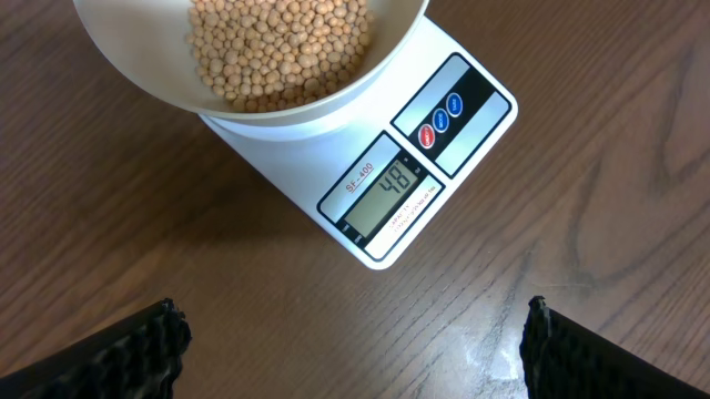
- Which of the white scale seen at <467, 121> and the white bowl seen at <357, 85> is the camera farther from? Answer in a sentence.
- When the white scale seen at <467, 121> and the white bowl seen at <357, 85> are compared by camera distance, the farther is the white scale.
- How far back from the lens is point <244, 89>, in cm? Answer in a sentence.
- The z-distance from the camera to point <244, 89> is 21.0 cm.
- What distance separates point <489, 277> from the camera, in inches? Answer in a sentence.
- The distance from the camera to point <489, 277> is 9.8 in.
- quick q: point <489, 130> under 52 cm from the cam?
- yes
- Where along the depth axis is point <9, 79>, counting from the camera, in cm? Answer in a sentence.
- The estimated depth of point <9, 79> from the camera is 26.0 cm.
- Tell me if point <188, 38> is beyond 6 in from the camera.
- yes
